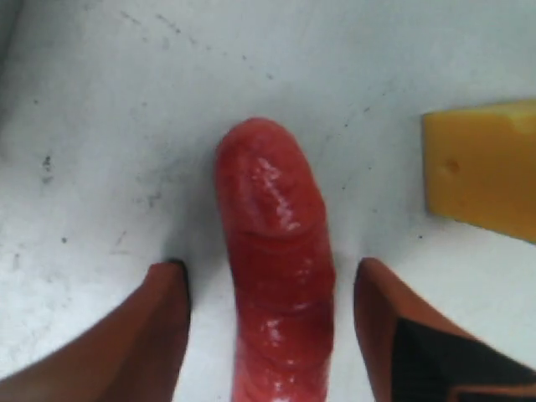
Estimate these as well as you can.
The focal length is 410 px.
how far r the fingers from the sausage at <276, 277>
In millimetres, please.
Roughly 21 millimetres
